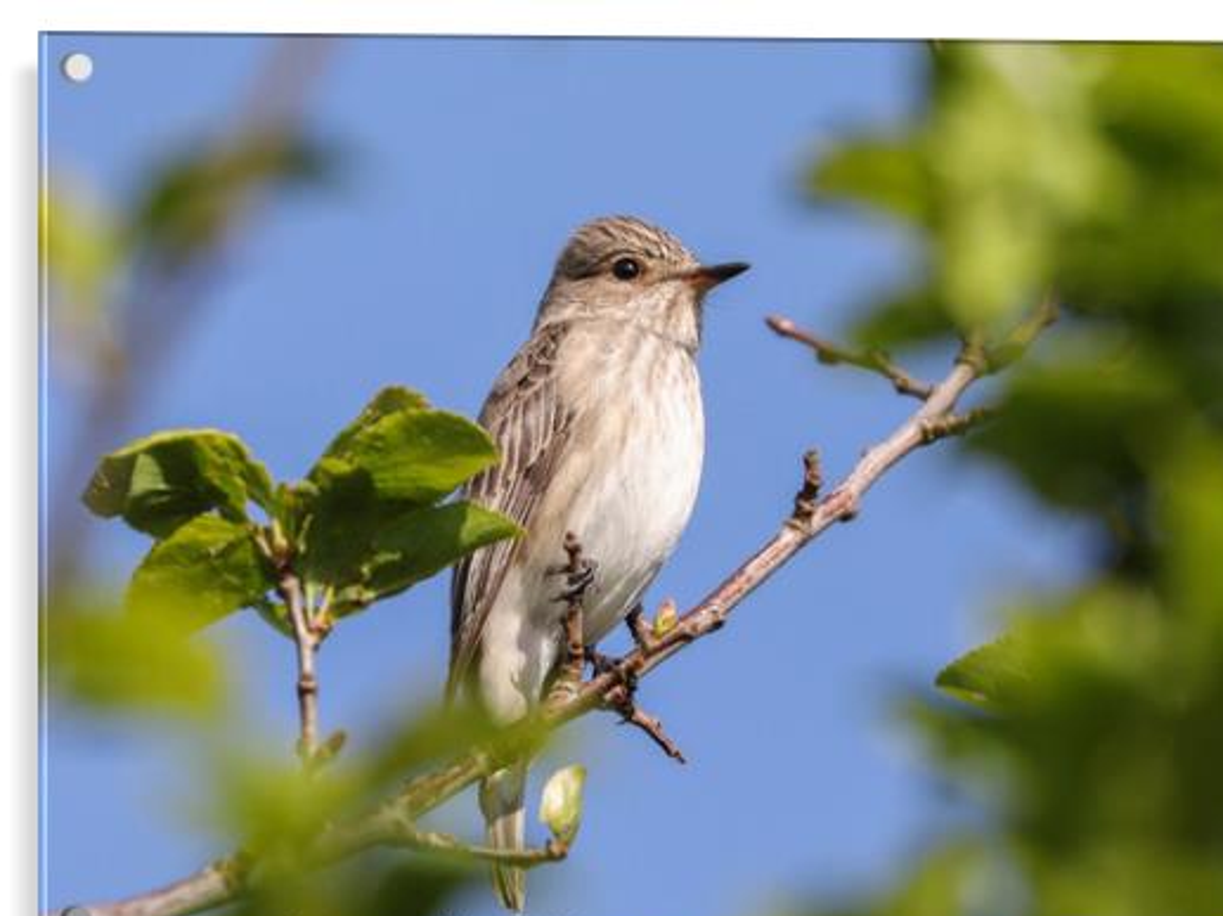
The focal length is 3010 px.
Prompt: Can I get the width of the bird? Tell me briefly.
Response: Looks like 50 mm.

